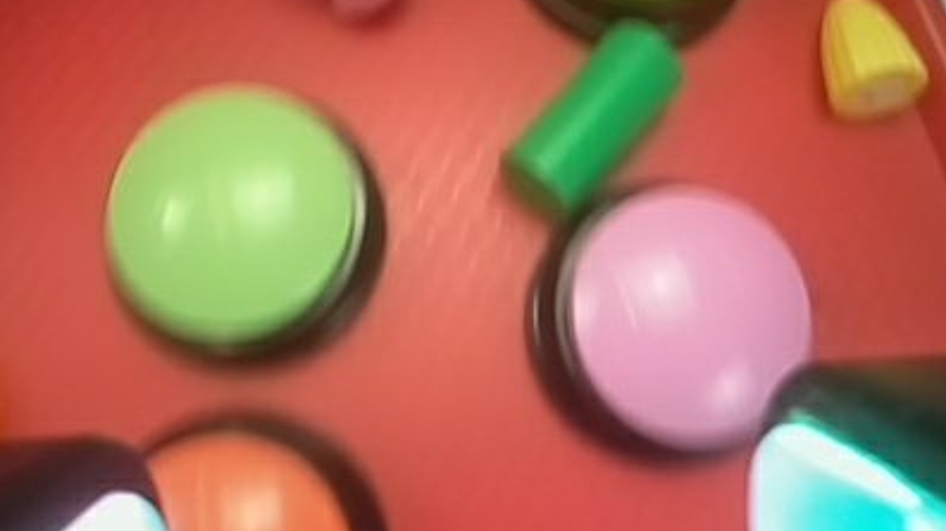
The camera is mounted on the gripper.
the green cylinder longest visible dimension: 7 centimeters
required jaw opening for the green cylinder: 3 centimeters
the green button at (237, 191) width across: 7 centimeters
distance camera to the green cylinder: 25 centimeters
